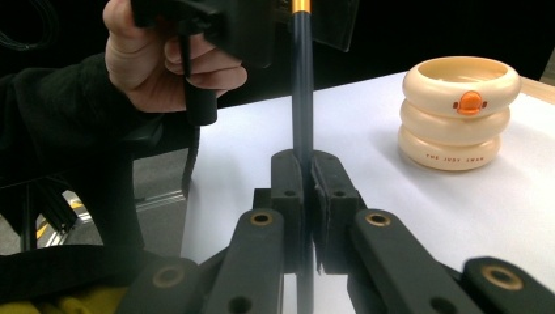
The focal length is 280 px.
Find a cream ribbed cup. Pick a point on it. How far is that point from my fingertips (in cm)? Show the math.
Where the fingertips would meet: at (299, 177), depth ≈ 11.2 cm
Cream ribbed cup: at (461, 89), depth ≈ 25.2 cm
Ahead = object depth − fingertip depth = 25.2 − 11.2 = 14.0 cm
Right of the fingertips ≈ 15.6 cm
Down from the fingertips ≈ -6.9 cm
Total distance = √(ahead² + right² + down²) = √(14.0² + 15.6² + (-6.9)²) = 22.1 cm
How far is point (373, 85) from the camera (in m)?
0.534
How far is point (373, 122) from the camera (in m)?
0.418
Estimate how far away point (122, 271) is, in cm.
35.5
